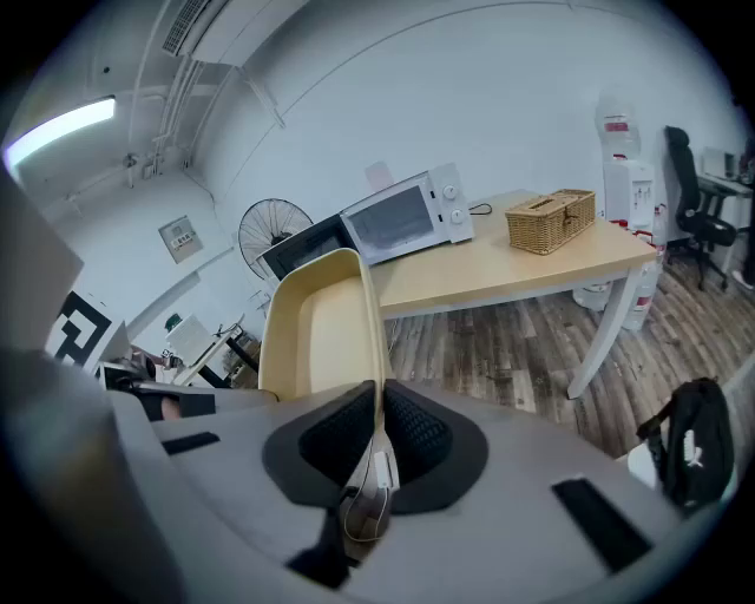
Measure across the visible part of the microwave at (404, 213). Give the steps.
Physical size ≈ 25.7 cm
Edge pixels: (396, 184), (416, 251)
Size in the image = √((416 - 396)² + (251 - 184)²) = 70 px
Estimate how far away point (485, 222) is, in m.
0.677
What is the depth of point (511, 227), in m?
0.404
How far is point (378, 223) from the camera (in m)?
0.662
